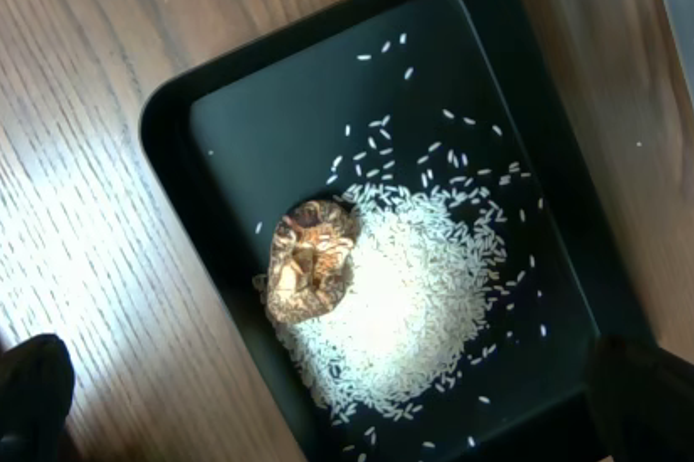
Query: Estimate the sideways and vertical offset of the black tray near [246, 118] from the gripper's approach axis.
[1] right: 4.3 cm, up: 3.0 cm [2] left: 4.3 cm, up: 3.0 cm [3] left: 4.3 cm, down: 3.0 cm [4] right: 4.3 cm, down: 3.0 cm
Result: 3
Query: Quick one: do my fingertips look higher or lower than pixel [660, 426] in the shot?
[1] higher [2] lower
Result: 1
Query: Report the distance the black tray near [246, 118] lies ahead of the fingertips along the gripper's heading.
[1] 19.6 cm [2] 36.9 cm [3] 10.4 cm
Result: 1
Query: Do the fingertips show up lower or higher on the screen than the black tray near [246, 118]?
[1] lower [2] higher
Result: 1
